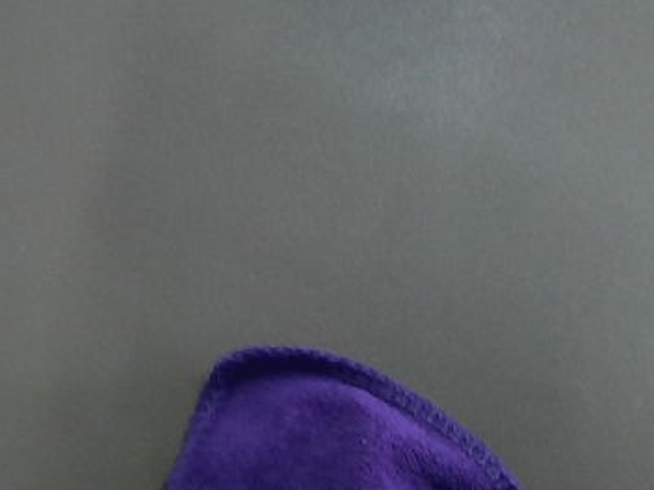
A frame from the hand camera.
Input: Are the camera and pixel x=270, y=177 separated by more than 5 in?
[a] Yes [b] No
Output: [a]
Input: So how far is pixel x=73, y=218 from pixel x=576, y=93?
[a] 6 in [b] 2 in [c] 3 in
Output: [a]
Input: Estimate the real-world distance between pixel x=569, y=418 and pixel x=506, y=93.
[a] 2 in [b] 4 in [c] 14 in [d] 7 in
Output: [b]
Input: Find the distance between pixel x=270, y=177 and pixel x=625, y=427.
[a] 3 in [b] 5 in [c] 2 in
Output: [b]
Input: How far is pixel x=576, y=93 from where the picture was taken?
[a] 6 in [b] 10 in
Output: [b]
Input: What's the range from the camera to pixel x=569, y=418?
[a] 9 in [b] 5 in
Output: [a]
